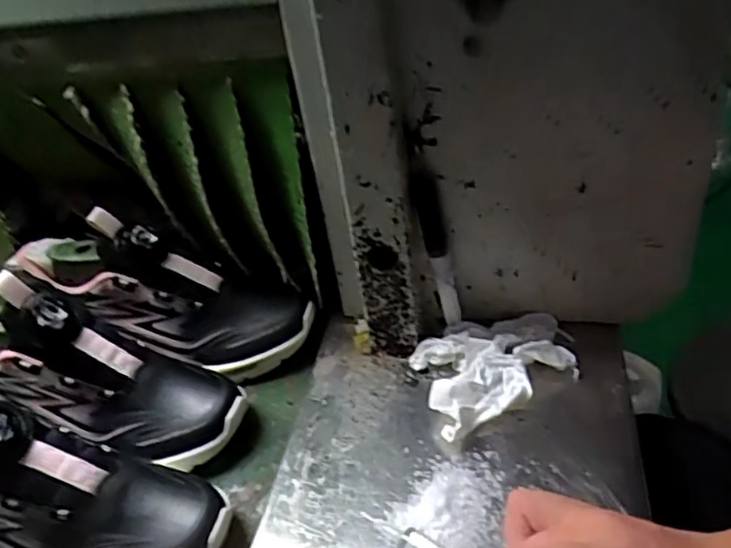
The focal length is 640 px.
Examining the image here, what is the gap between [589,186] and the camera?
424 mm

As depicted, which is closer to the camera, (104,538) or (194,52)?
(104,538)

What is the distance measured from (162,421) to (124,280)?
12.1cm

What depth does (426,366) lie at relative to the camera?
48.1cm

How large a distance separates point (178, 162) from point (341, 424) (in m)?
0.229

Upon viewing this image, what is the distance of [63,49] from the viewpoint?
43.6cm

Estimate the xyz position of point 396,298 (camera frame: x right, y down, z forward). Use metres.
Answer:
(0.023, 0.018, 0.468)

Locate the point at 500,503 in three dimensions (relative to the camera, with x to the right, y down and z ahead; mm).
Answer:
(83, 141, 389)

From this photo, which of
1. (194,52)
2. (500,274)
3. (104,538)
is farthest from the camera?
(500,274)

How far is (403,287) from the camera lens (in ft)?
1.516

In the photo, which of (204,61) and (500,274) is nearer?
(204,61)

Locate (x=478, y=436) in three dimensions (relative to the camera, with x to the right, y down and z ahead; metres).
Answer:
(0.077, 0.111, 0.431)

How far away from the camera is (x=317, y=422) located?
0.460 metres

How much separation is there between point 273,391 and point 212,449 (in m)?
0.079

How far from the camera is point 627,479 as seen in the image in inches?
15.70

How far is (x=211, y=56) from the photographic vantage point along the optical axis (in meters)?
0.428

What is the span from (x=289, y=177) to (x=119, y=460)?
0.224 metres

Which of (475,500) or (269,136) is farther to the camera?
(269,136)

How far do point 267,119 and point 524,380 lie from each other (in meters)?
0.257

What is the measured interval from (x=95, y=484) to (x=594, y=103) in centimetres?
39.2

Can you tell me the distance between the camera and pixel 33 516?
384 mm

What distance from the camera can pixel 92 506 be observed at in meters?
0.390

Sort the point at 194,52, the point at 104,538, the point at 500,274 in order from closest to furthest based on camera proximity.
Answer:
the point at 104,538
the point at 194,52
the point at 500,274
